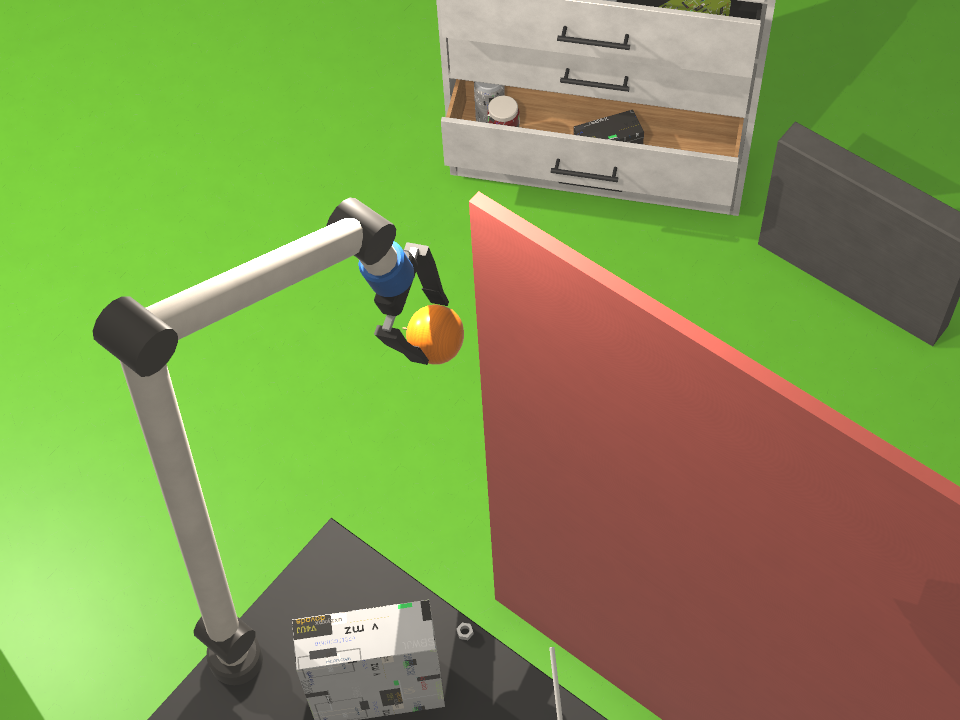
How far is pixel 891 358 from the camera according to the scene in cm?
342.7

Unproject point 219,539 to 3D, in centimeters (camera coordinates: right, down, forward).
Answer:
(-52.1, 35.9, 326.3)

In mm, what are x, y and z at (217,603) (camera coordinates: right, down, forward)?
(-312, 289, 1936)

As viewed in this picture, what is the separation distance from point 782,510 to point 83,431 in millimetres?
1770

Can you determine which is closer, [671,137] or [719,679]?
[719,679]

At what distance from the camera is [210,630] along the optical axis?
2002 millimetres

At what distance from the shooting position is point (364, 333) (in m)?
3.50

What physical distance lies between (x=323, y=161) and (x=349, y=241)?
2.04 meters

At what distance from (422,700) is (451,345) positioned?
0.45 metres

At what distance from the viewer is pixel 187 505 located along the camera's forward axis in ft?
5.69

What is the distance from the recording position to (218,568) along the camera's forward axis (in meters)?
1.88

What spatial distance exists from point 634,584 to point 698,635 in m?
0.13

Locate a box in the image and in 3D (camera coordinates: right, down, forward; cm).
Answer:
[369, 662], at (-13.0, 35.7, 192.3)

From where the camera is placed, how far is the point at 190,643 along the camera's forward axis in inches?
124.03

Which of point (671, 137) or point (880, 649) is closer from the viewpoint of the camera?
point (880, 649)

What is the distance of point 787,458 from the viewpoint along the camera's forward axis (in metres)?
2.01

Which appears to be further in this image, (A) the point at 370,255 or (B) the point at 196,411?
(B) the point at 196,411

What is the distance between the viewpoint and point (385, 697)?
203.0 cm
